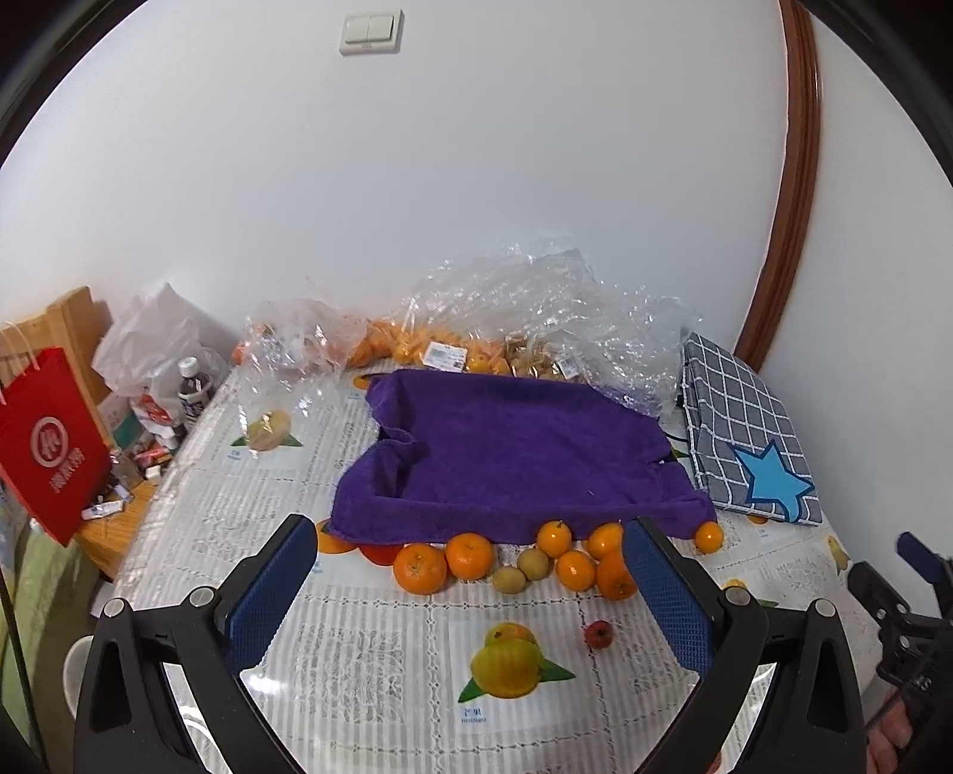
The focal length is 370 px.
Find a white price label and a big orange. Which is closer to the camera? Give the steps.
White price label: at (441, 356), depth ≈ 50.8 cm
Big orange: at (418, 565), depth ≈ 25.4 cm
Comparison: 25.4 < 50.8
Closer to the camera: big orange
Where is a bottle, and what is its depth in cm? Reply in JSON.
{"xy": [196, 390], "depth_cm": 41.9}
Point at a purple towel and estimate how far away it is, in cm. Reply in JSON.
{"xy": [494, 458], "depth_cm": 39.0}
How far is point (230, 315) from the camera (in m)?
0.555
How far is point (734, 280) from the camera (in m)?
0.566
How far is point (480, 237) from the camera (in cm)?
52.2
